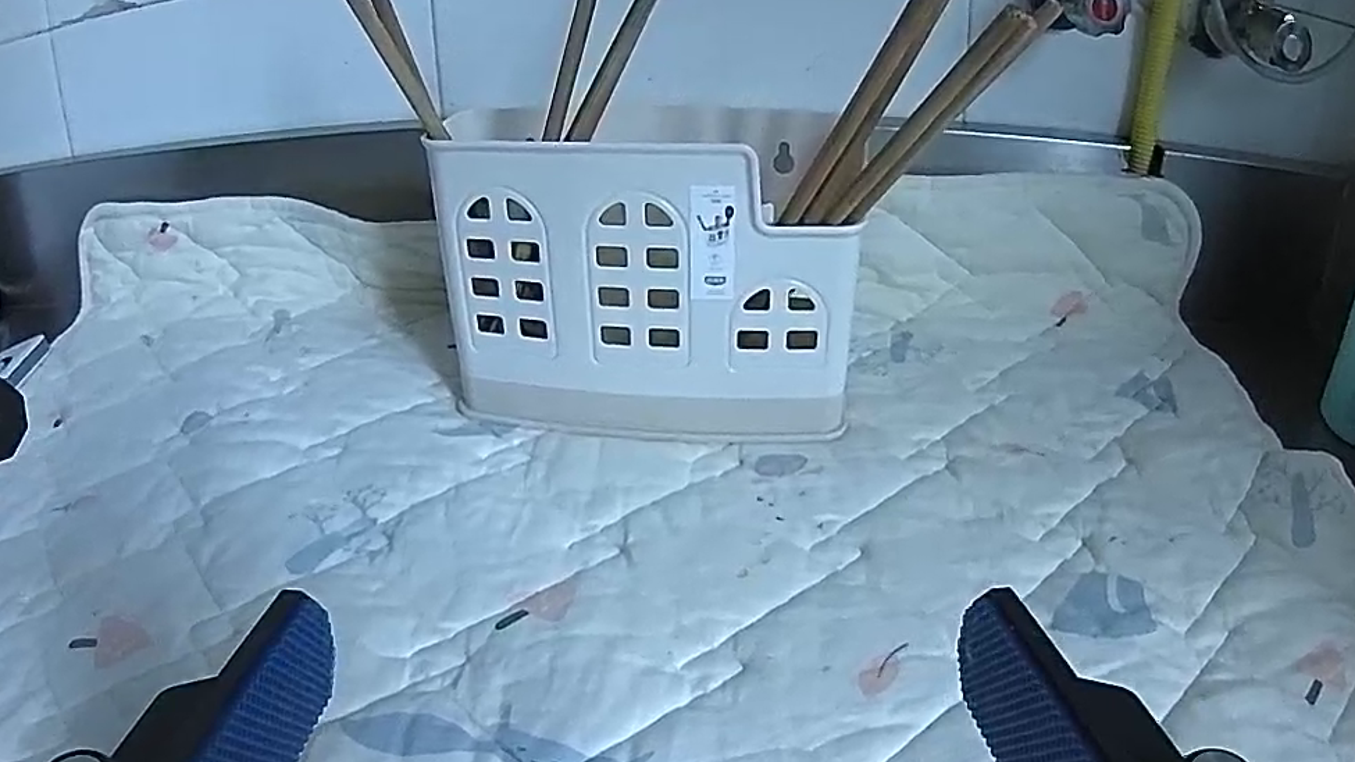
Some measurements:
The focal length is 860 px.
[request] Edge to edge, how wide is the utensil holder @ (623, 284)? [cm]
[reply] Approximately 18.7 cm
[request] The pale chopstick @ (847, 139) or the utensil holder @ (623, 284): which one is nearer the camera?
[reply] The pale chopstick
